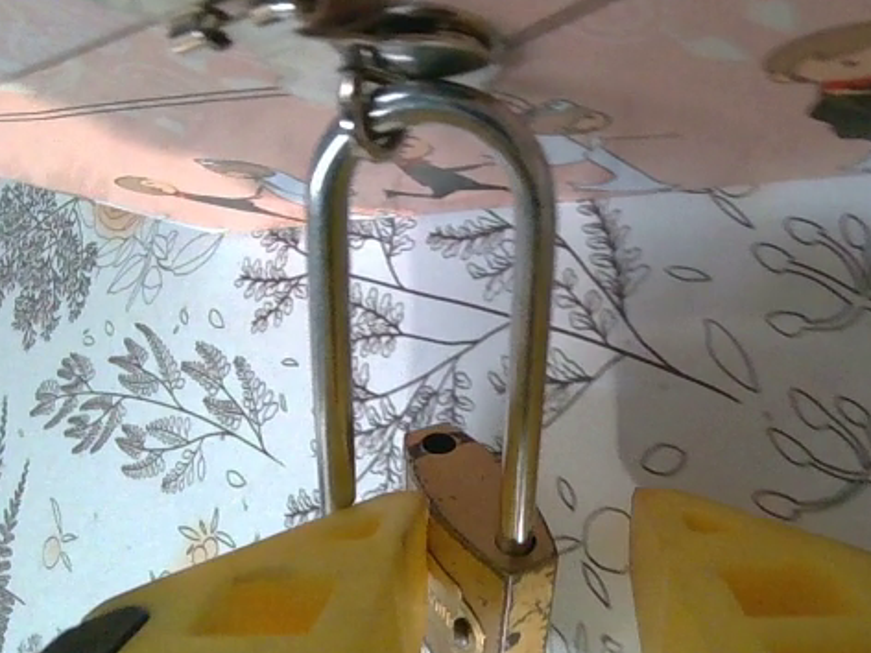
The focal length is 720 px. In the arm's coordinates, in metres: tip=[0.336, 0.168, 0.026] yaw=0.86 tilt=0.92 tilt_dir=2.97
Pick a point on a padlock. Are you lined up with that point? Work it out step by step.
Padlock: pixel (480, 594)
Spot straight below the gripper: (531, 526)
Error right in the image ~ -0.005 m
Error up in the image ~ -0.008 m
Image right, in the arm's axes = (cos(yaw), sin(yaw)) = (cos(0.86), sin(0.86)) = (0.652, 0.758)
Image up, in the arm's axes = (-sin(yaw), cos(yaw)) = (-0.758, 0.652)
Move = error right * image right + error up * image up = -0.005 * (0.652, 0.758) + (-0.008) * (-0.758, 0.652) = (0.003, -0.009) m
Target = tip + move = (0.336, 0.168) + (0.003, -0.009) = (0.339, 0.159) m
Distance to move = sqrt(0.003**2 + (-0.009)**2) = 0.009 m
Lined up (within 0.02 m)? 0.009 < 0.02, so yes
